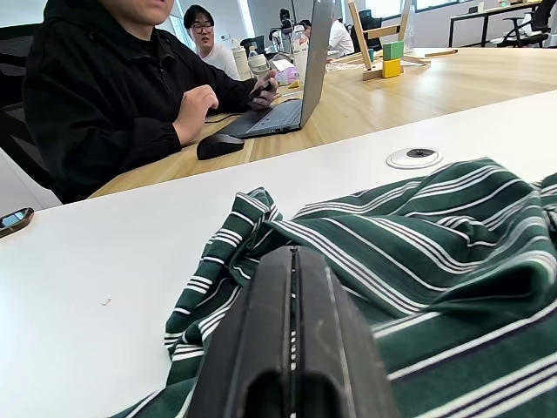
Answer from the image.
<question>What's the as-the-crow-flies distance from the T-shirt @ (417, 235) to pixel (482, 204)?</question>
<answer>5.6 centimeters</answer>
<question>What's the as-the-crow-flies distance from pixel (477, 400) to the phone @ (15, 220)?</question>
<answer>58.5 centimeters</answer>
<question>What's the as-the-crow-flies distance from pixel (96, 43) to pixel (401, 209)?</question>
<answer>75.4 centimeters</answer>
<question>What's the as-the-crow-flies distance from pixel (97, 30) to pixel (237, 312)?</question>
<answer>79.5 centimeters</answer>
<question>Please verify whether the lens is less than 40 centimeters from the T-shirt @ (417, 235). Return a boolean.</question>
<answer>true</answer>
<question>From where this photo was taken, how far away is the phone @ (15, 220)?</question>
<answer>40.6 centimeters</answer>
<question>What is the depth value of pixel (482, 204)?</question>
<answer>16.7 centimeters</answer>
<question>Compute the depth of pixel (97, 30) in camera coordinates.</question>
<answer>57.8 centimeters</answer>
